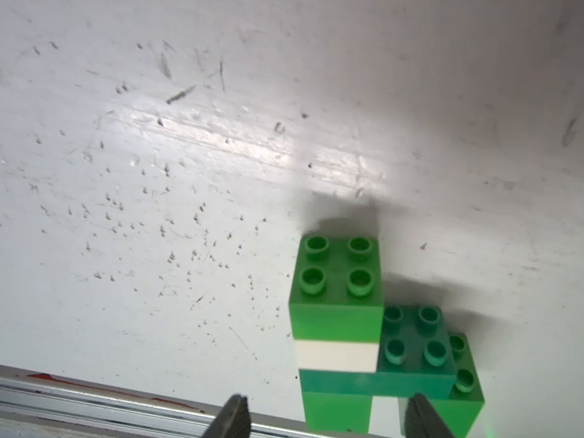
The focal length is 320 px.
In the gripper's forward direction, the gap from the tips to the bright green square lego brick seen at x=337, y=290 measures 1.1 in.
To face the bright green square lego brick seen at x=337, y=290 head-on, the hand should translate 0.1 in right and 0.8 in up.
